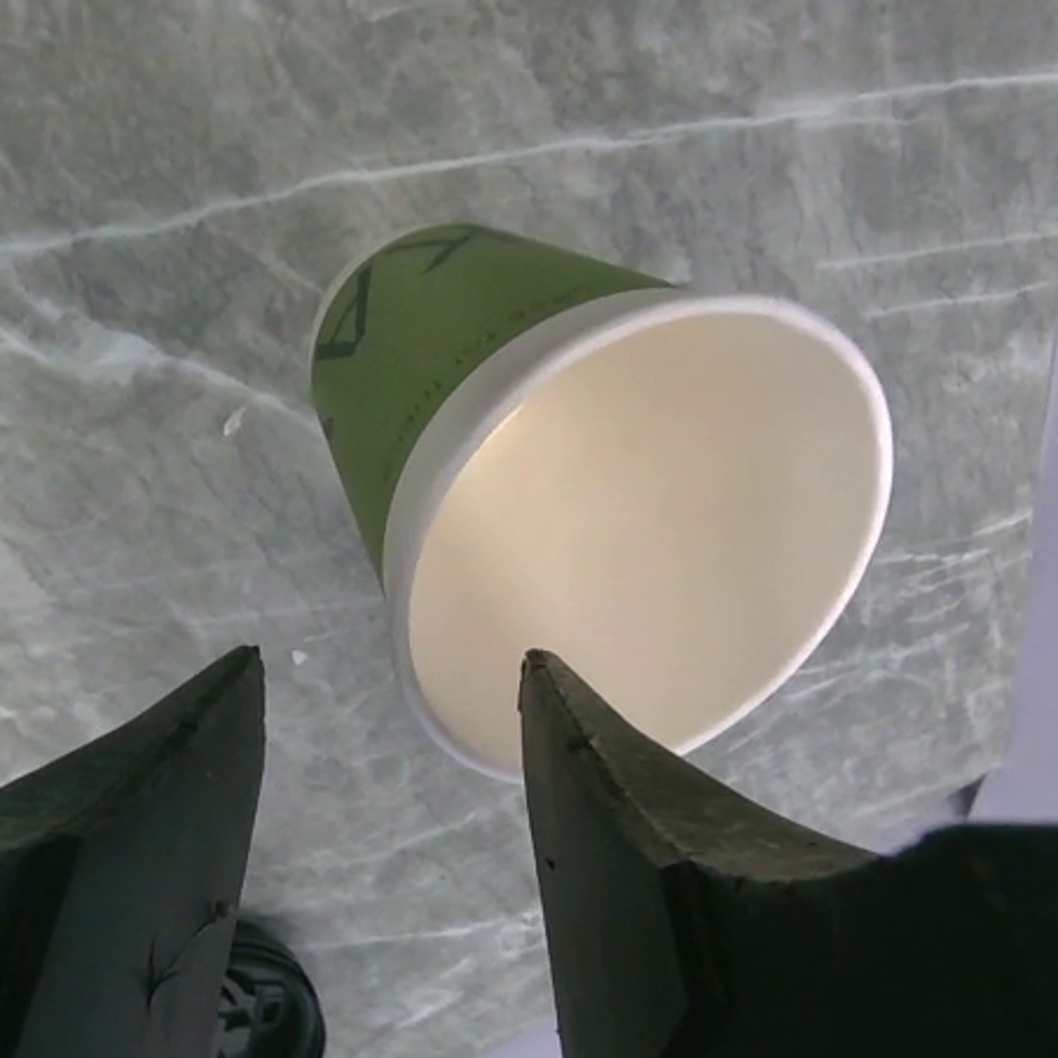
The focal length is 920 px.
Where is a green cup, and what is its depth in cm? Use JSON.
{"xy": [677, 438], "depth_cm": 16.5}
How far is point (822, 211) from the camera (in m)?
0.251
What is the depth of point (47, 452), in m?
0.214
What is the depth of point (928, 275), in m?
0.274
